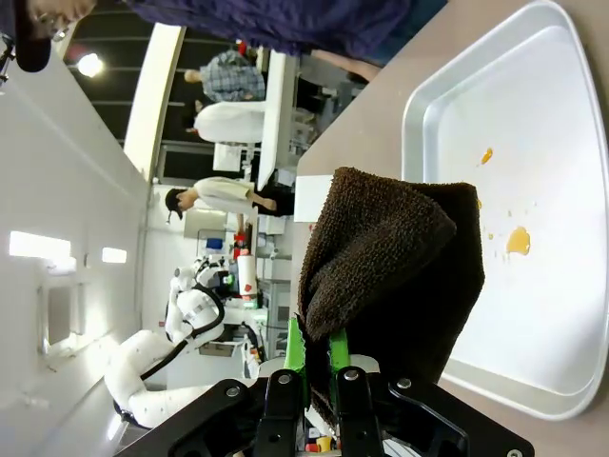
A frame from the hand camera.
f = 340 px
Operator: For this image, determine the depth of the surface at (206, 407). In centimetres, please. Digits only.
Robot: 8.8
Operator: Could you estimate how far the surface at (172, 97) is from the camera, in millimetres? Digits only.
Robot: 6105
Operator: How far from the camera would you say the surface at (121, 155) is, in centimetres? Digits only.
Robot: 418.7
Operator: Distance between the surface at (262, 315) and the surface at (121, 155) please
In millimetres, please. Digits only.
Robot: 3269
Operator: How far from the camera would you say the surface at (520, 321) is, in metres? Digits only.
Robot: 0.273
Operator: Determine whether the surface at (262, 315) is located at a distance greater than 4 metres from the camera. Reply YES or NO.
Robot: NO.
